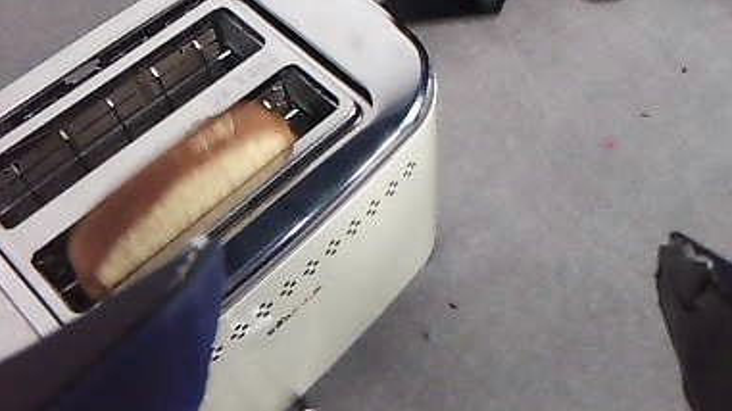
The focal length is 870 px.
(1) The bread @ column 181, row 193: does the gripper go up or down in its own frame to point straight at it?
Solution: down
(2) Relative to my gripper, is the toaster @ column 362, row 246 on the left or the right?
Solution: left
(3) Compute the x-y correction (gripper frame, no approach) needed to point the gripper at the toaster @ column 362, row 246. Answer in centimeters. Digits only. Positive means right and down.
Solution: [-4.0, 15.0]
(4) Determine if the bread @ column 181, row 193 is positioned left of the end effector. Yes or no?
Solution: yes
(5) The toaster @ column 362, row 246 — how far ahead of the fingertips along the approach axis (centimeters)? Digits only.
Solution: 25.8
